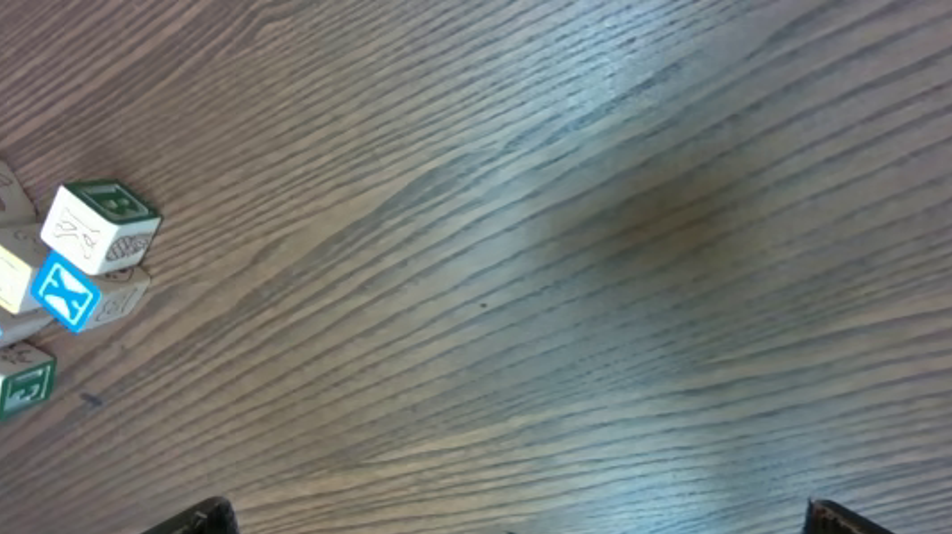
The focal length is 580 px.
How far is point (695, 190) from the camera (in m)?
0.229
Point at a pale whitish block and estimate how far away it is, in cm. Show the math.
Location: (8, 258)
Opposite edges: (1, 304), (13, 228)
Size in the image = √((13 - 1)² + (304 - 228)²) = 77 px
Actual size ≈ 3.7 cm
Distance = focal length × actual size / size in the image = 580 × 3.7 / 77 = 27.9 cm
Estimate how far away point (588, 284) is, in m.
0.249
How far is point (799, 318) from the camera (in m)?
0.236
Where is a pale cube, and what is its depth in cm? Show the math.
Location: (102, 224)
Opposite edges: (78, 267), (120, 184)
Size in the image = √((120 - 78)² + (267 - 184)²) = 93 px
Actual size ≈ 4.3 cm
Distance = focal length × actual size / size in the image = 580 × 4.3 / 93 = 26.8 cm
